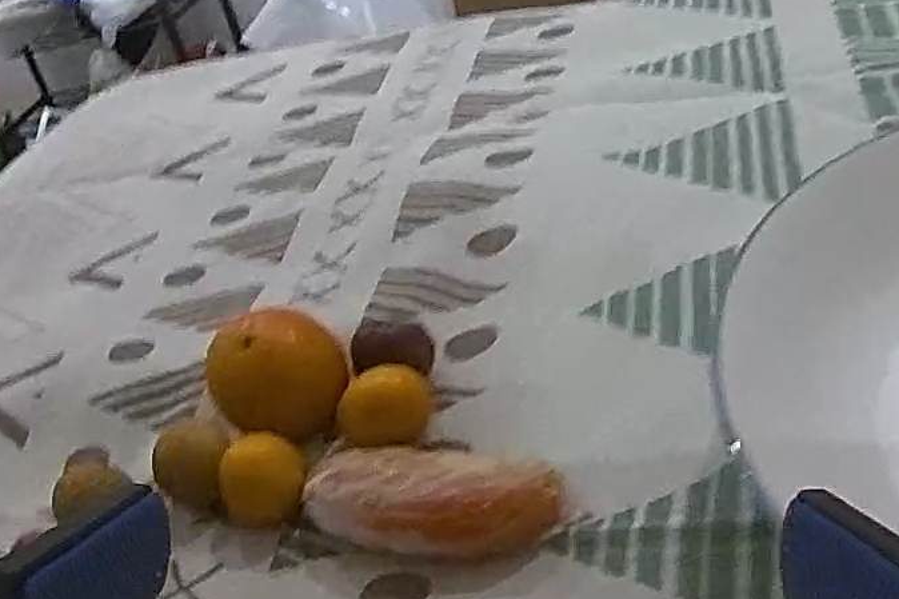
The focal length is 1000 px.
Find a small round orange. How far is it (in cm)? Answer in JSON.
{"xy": [386, 408], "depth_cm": 27.8}
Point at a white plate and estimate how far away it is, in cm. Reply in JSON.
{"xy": [890, 287], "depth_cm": 26.5}
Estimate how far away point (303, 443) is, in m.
0.295
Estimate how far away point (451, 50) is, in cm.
51.4
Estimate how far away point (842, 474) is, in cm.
21.6
